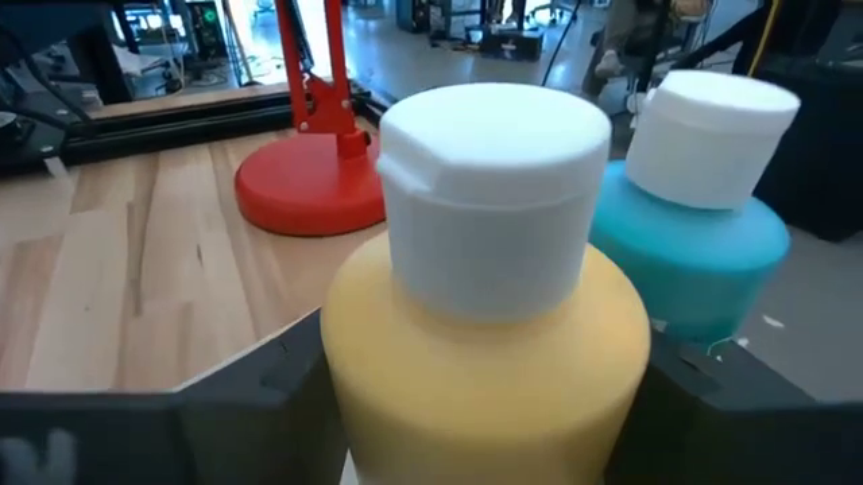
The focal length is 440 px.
With sorted(objs, key=lambda o: -o.x), would the big blue bottle near (693, 237) appear after or before a detection at the image's centre column?
before
If a robot sorting these two by position mixed up its rule and ordered them right-to-left instead of left-to-right, which comes first, the big blue bottle near (693, 237) or the white cap near (492, 159)?
the big blue bottle
Which of the big blue bottle near (693, 237) or the tall yellow bottle near (483, 328) would a wiper moving downward from the image's top border reach sooner?
the big blue bottle
